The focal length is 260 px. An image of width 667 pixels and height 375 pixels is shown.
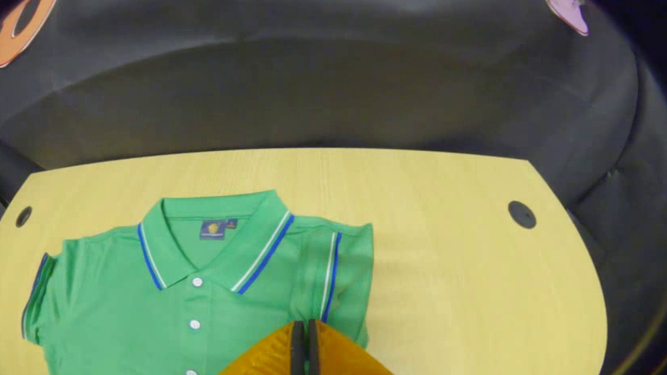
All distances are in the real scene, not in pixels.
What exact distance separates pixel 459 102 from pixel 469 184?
0.136 meters

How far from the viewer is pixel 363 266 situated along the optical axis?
0.216 m

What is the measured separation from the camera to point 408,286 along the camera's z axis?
0.219 meters

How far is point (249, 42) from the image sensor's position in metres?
0.239

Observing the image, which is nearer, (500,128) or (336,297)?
(336,297)

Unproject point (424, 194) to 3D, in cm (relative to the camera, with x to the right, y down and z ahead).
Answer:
(11.7, 0.8, 31.9)

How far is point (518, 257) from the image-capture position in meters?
0.251

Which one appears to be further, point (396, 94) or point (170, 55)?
point (396, 94)

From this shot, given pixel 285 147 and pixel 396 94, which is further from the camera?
pixel 285 147

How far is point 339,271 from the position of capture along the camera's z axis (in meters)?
0.207

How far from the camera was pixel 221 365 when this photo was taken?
13.6cm

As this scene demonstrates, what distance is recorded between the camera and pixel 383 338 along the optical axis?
6.98 inches

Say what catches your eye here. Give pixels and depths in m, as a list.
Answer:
- light wooden tabletop [441,253]: 0.251 m

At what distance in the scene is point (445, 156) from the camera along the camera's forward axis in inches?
15.47

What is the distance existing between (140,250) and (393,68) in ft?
1.235

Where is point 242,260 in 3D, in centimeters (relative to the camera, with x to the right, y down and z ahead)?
(-8.3, 7.6, 21.9)

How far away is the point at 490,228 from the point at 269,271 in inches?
10.63

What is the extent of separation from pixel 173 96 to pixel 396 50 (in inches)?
11.19
